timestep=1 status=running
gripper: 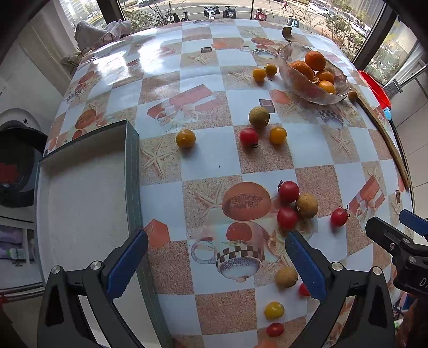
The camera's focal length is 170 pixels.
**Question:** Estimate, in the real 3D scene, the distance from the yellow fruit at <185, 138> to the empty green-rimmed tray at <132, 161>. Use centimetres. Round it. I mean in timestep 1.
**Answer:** 7 cm

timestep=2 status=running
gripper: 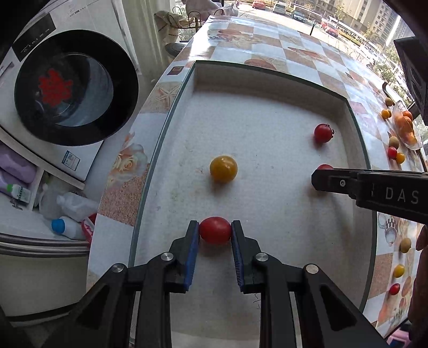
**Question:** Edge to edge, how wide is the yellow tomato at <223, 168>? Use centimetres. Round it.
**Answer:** 2 cm

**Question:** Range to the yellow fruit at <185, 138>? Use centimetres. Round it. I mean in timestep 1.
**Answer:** 18 cm

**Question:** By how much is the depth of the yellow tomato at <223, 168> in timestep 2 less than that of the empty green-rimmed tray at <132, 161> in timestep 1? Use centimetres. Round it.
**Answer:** 4 cm

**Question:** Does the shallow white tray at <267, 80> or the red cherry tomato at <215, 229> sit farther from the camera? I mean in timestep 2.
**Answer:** the shallow white tray

